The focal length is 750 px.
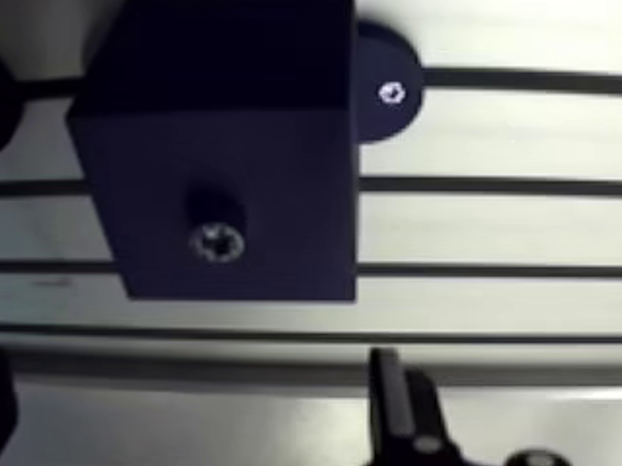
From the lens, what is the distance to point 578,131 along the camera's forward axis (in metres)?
0.26

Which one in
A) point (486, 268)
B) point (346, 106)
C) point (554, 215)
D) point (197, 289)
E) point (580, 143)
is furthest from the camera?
point (486, 268)

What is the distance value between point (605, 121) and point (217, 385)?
0.23m

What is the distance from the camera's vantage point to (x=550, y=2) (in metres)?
0.23

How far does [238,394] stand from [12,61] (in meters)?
0.21

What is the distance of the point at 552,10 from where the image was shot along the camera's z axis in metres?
0.23

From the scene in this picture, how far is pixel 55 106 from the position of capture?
10.73 inches

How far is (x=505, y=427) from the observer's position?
0.40m

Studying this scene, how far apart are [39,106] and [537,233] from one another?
8.12 inches

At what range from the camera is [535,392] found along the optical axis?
37.0 cm

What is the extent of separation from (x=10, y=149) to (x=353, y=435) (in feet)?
0.79

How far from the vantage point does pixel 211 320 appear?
1.179 feet

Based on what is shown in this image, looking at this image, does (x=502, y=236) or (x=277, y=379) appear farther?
(x=277, y=379)

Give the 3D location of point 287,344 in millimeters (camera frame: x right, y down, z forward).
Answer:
(-12, 56, 372)

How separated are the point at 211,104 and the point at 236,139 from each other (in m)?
0.01

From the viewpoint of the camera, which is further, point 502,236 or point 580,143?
point 502,236

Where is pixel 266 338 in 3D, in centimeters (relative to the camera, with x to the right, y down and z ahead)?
(-2.2, 5.2, 37.1)

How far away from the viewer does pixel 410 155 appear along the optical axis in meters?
0.28

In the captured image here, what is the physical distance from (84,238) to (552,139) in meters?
0.20

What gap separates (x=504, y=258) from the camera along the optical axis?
0.31 meters

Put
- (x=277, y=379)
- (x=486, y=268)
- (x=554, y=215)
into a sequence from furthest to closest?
(x=277, y=379) → (x=486, y=268) → (x=554, y=215)

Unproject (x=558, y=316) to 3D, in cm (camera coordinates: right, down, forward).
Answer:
(11.8, 3.9, 34.1)

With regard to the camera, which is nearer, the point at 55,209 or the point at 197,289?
the point at 197,289
